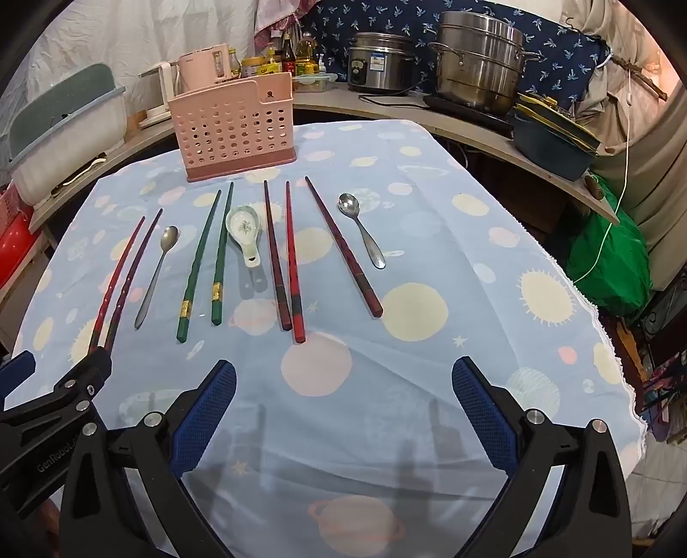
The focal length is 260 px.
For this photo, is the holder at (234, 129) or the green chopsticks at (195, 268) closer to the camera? the green chopsticks
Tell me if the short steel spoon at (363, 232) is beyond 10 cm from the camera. yes
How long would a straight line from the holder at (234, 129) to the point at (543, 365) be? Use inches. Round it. 18 in
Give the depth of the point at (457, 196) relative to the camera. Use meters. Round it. 0.30 m
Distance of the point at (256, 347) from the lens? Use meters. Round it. 0.18 m
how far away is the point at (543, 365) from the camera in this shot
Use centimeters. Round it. 16 cm
